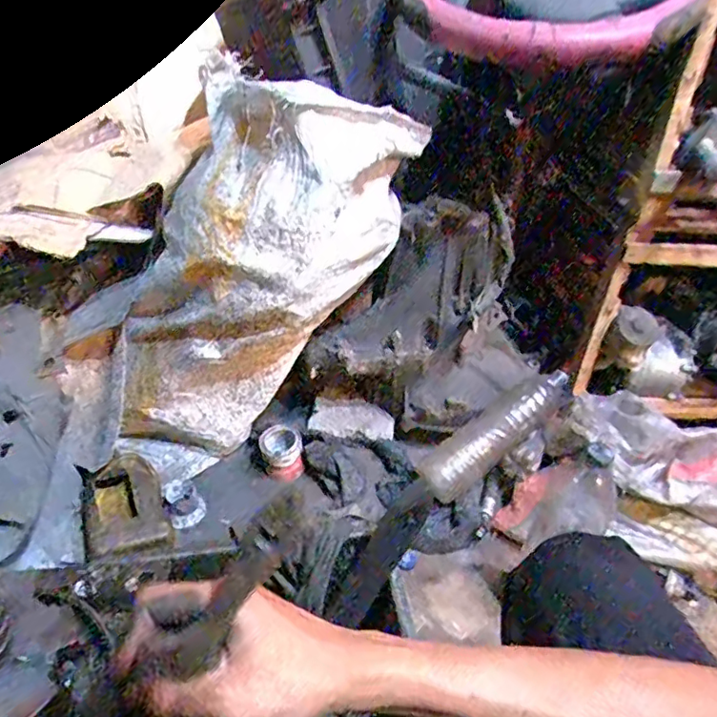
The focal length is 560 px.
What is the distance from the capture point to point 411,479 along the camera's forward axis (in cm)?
99.9

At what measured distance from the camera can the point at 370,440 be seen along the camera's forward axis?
3.410ft

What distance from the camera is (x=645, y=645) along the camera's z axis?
0.37 m

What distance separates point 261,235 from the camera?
2.328ft

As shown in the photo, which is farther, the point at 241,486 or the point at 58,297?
the point at 241,486

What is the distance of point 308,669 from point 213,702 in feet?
0.16

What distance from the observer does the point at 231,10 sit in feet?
2.31

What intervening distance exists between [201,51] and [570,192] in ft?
2.34

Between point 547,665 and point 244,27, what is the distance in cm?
74.5

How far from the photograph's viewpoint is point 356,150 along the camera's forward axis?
27.15 inches

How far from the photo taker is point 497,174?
33.52 inches

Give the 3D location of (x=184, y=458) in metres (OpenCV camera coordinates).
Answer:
(-0.315, 0.180, 1.006)

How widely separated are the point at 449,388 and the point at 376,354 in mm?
145

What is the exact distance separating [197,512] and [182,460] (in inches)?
4.31

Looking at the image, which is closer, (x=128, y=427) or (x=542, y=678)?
(x=542, y=678)

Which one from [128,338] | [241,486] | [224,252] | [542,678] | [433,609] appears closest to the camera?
[542,678]

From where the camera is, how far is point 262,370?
0.95 meters

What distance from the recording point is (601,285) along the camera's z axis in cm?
85.6

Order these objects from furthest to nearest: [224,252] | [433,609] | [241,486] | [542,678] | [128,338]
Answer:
[241,486] → [128,338] → [433,609] → [224,252] → [542,678]

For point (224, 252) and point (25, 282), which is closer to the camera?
point (224, 252)

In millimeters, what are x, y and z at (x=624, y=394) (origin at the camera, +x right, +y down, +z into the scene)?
(472, 64, 987)

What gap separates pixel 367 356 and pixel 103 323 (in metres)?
0.44

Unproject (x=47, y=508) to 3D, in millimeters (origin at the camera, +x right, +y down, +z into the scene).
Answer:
(-464, 224, 829)
